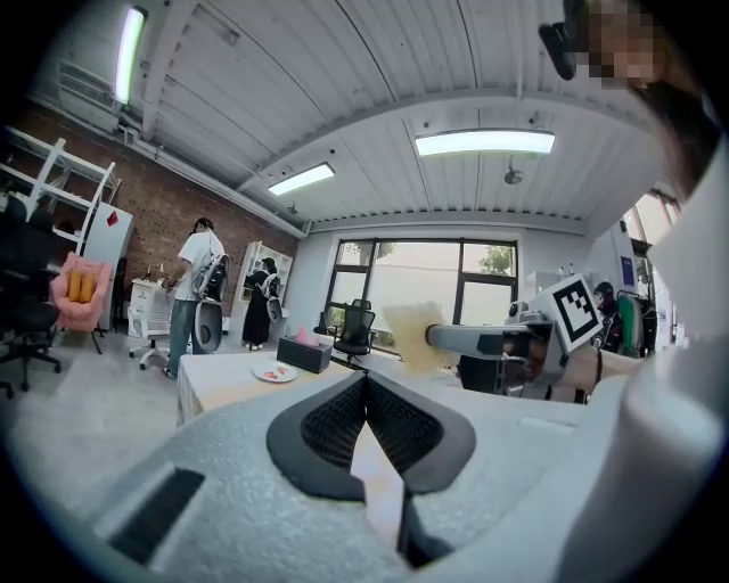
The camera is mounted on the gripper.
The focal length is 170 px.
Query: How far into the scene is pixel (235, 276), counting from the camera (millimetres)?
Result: Roughly 3036 millimetres from the viewpoint.
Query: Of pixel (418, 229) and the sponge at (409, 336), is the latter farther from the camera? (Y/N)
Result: N
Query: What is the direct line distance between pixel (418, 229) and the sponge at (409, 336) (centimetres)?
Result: I'd say 316 centimetres.
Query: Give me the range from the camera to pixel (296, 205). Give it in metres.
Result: Maybe 3.43 metres.
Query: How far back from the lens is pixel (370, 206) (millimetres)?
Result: Around 3092 millimetres.
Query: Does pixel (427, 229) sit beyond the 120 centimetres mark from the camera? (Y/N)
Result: Y
